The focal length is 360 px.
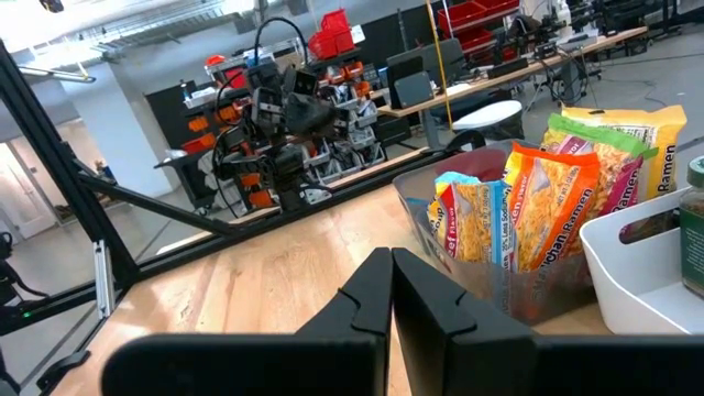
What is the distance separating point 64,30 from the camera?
4292 mm

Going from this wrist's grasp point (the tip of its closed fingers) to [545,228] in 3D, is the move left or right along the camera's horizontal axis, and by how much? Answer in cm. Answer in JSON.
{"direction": "right", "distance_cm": 14.9}

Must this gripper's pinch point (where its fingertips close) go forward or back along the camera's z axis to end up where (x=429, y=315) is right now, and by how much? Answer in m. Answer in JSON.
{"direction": "back", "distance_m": 0.043}

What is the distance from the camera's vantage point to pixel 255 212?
0.870m

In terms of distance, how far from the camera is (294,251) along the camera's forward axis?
2.022 ft

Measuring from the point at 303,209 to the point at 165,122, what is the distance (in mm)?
4743

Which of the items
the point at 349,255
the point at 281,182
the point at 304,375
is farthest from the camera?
the point at 281,182

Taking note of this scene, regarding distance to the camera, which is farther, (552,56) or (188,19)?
(188,19)

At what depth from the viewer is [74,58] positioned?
463.0 centimetres

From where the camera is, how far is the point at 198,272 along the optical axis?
667mm

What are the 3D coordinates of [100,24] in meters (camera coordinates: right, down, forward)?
(-3.191, -2.219, 4.422)

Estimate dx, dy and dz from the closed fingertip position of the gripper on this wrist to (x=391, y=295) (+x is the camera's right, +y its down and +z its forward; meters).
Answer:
(-0.003, 0.001, -0.035)

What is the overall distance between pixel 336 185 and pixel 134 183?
5305 millimetres

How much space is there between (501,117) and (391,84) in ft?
2.488

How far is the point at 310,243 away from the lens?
0.624 metres

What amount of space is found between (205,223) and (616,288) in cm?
67.9

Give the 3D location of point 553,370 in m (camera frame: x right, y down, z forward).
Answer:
(0.020, 0.017, 0.035)

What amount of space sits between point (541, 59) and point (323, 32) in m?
1.529

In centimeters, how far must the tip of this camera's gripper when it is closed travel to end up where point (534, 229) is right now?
24.5

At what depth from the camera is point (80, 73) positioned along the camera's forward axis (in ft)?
15.425

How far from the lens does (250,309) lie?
48.0cm

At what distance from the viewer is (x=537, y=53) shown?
2.555 m

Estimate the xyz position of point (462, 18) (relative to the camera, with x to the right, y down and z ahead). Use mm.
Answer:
(1522, -2573, 4965)

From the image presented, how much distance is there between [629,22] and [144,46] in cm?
548.8

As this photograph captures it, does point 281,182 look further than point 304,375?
Yes

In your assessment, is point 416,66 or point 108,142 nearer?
point 416,66

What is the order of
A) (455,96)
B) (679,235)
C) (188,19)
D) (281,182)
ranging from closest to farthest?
1. (679,235)
2. (281,182)
3. (455,96)
4. (188,19)
